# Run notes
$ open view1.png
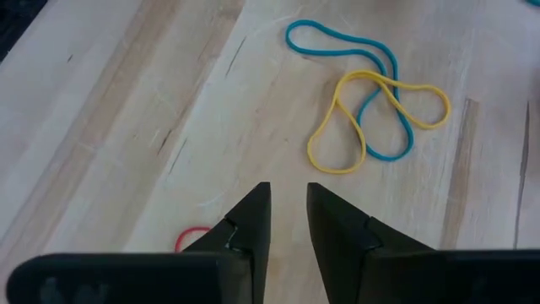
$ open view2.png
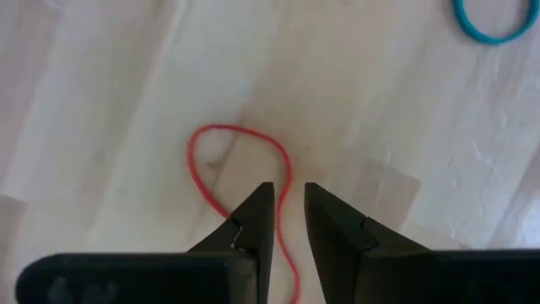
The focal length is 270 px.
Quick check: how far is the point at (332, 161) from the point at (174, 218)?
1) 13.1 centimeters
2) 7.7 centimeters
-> 2) 7.7 centimeters
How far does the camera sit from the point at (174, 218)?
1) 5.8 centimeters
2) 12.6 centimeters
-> 2) 12.6 centimeters
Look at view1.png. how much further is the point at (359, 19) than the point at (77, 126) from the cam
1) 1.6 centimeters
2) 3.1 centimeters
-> 2) 3.1 centimeters
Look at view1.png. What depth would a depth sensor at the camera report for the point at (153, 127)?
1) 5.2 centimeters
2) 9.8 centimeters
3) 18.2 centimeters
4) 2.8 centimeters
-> 3) 18.2 centimeters
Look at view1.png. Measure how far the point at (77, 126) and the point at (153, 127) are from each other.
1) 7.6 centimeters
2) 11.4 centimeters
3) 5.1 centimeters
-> 3) 5.1 centimeters
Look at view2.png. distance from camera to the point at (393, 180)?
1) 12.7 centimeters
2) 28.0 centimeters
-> 1) 12.7 centimeters
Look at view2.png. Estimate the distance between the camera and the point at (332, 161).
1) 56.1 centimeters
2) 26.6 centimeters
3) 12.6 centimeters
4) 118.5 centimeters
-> 3) 12.6 centimeters
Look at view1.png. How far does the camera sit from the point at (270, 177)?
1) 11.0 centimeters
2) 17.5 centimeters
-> 2) 17.5 centimeters
